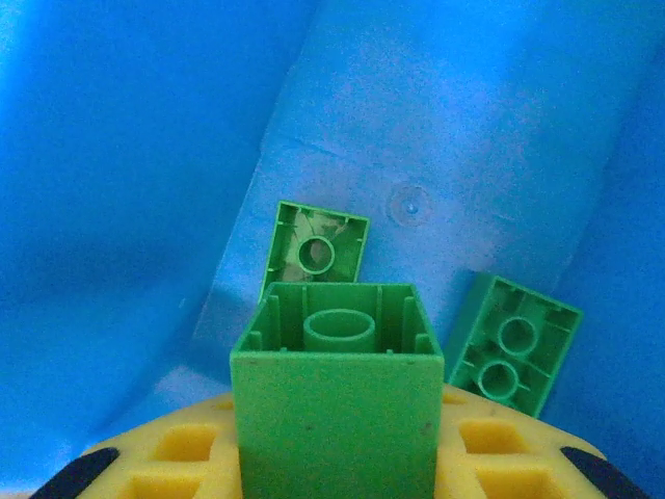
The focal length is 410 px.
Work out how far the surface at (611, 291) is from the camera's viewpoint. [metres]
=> 0.134 metres
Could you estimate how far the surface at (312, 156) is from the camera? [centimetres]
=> 15.9 centimetres
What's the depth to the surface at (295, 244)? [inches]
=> 5.8 inches
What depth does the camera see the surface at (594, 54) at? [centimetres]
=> 15.2 centimetres
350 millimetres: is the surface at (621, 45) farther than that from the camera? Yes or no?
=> No
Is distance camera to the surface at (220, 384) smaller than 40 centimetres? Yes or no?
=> Yes
